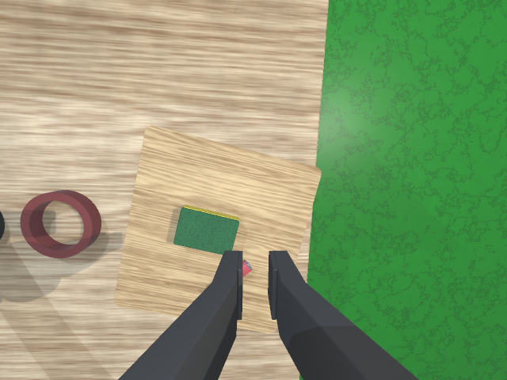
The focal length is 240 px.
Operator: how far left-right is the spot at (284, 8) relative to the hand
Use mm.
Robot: Right by 53 millimetres
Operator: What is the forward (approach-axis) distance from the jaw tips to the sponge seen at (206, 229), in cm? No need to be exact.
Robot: 24 centimetres
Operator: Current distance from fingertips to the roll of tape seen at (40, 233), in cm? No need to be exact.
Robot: 41 centimetres
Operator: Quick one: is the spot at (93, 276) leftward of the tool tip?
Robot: Yes
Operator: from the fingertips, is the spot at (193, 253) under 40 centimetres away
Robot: Yes
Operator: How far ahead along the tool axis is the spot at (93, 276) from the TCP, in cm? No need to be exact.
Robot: 26 centimetres
